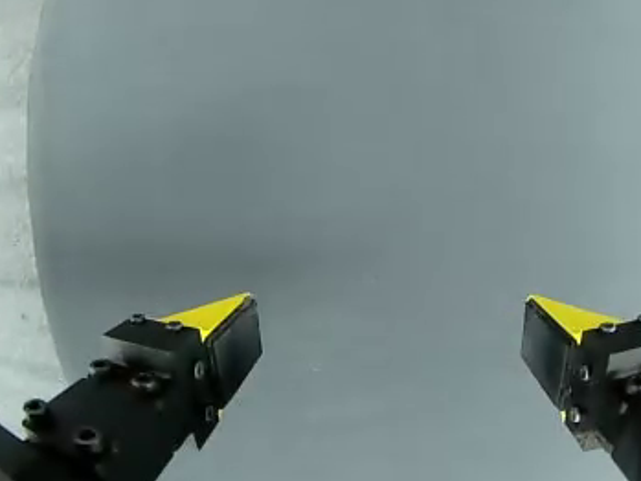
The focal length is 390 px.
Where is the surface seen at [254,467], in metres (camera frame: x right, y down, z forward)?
(-0.062, 0.191, 0.284)

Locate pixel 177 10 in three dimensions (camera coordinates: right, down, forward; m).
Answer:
(-0.117, -0.166, 0.244)

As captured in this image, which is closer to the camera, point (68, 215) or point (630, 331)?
point (630, 331)

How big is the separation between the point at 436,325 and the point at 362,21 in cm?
23.0

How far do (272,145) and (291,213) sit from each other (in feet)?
0.155

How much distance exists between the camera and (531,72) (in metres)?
0.253

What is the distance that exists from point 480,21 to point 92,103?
1.024 feet

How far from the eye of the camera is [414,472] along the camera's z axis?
11.30 inches

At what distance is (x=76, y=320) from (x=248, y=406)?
15.3 cm

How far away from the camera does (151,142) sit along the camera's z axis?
25.5 cm

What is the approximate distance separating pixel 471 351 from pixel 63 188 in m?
0.339

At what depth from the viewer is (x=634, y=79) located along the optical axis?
0.254m

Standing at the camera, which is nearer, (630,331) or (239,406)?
(630,331)

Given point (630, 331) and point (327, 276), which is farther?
point (327, 276)

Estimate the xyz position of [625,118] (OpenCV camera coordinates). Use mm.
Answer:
(272, -100, 258)

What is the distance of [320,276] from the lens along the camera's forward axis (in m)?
0.267

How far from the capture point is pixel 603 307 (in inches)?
10.85

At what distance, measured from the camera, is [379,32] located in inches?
9.80

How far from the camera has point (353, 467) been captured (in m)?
0.285

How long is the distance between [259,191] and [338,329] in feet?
0.359

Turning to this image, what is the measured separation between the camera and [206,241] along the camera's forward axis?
264 millimetres
